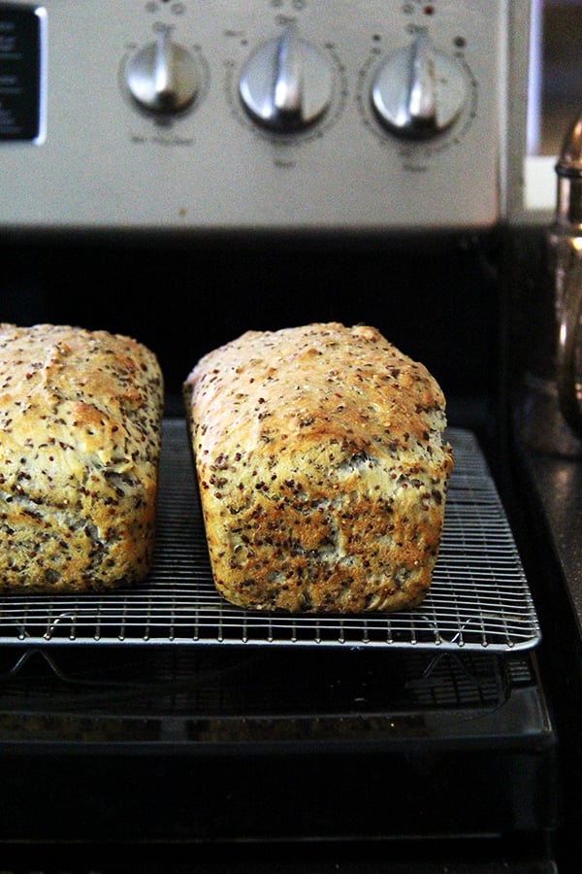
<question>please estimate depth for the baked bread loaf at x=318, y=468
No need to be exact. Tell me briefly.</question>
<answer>Somewhere near 28in.</answer>
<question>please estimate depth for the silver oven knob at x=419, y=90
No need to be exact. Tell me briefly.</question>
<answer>Somewhere near 34in.</answer>
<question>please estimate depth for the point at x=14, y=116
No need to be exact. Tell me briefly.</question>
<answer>Somewhere near 35in.</answer>
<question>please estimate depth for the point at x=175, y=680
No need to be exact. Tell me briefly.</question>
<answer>Somewhere near 28in.</answer>
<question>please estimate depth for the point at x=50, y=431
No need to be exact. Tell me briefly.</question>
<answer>Somewhere near 29in.</answer>
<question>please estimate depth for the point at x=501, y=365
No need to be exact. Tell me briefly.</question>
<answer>Somewhere near 38in.</answer>
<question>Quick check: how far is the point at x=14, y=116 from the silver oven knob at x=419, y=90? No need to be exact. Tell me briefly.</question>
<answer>Roughly 9in.</answer>
